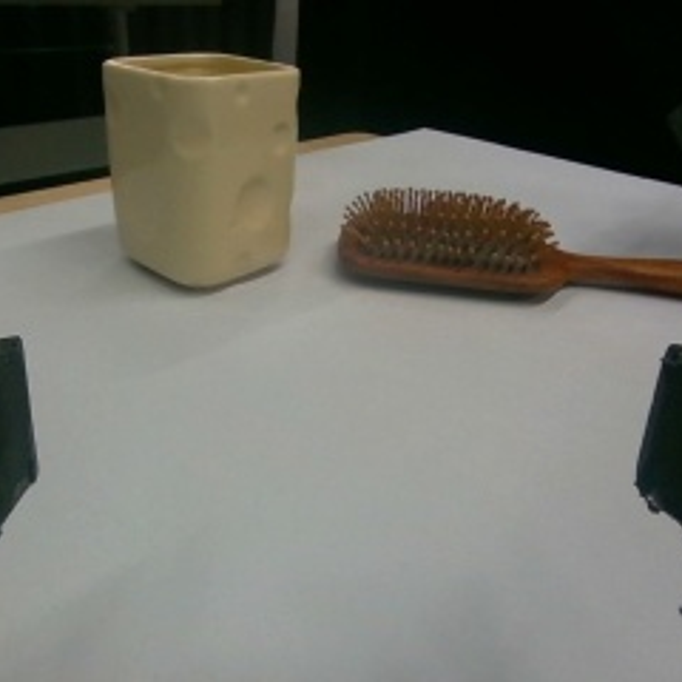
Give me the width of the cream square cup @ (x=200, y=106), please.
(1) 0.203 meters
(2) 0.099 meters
(2)
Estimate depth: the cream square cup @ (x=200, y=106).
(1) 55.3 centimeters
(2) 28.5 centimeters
(2)
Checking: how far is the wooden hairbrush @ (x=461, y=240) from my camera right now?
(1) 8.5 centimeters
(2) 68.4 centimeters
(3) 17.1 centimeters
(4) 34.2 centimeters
(4)
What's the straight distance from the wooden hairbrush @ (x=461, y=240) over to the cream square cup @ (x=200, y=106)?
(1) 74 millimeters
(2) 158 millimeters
(2)
